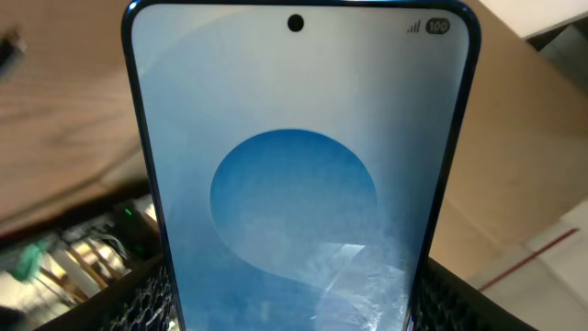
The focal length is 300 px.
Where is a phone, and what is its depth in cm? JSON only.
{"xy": [300, 95], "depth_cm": 6.8}
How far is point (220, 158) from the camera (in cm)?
7.5
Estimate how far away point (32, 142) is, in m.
0.271
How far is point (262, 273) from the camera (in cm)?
8.8
